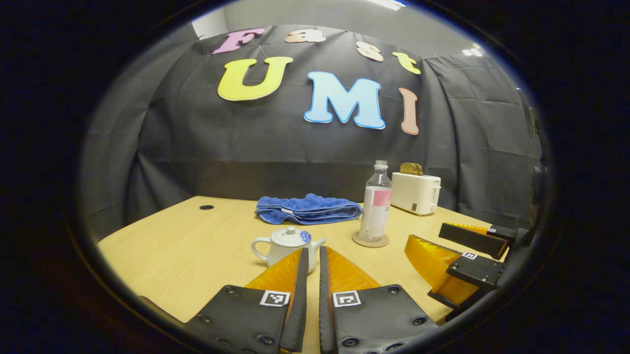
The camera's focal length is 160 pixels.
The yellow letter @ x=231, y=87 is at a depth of 50.0 centimeters.
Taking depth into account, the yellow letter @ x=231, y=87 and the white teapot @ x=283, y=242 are 71.4 centimeters apart.
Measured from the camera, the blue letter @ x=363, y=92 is 60.3 centimeters away.
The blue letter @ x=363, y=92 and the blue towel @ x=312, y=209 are 62.9 centimeters apart.
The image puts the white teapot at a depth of 19.6 centimeters.
